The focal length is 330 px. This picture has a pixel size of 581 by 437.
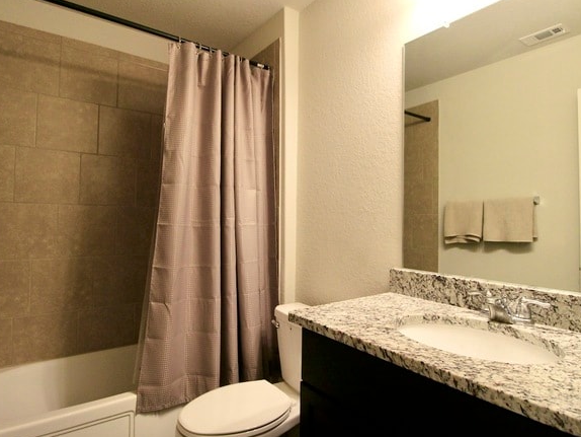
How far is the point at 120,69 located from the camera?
207 centimetres

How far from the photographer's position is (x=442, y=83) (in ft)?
4.31

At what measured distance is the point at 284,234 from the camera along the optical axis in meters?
1.91

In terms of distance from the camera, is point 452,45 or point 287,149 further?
point 287,149

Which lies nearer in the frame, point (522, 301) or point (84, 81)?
point (522, 301)

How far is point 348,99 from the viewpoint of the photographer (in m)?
1.64

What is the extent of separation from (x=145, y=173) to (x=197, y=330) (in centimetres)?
113

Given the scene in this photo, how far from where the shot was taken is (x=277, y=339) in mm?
1761

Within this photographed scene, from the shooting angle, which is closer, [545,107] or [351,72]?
[545,107]

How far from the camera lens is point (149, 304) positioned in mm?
1483

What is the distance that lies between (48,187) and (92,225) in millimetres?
314

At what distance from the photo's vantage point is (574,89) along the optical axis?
98cm

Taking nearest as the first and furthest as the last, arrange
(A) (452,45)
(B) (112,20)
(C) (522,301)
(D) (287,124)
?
1. (C) (522,301)
2. (A) (452,45)
3. (B) (112,20)
4. (D) (287,124)

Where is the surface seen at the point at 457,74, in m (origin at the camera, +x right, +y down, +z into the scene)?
(0.63, -0.54, 1.27)

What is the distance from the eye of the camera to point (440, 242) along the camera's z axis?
50.9 inches

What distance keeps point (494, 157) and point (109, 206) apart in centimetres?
203

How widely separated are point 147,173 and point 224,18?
1.09 metres

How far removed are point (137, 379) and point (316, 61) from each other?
1.89m

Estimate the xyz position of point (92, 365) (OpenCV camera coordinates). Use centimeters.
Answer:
(-118, 88, 190)

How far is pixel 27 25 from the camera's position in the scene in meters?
1.79

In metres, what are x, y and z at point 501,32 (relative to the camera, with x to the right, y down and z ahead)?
(0.72, -0.63, 1.15)

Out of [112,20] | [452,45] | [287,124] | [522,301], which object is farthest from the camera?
[287,124]

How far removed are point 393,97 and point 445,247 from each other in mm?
678
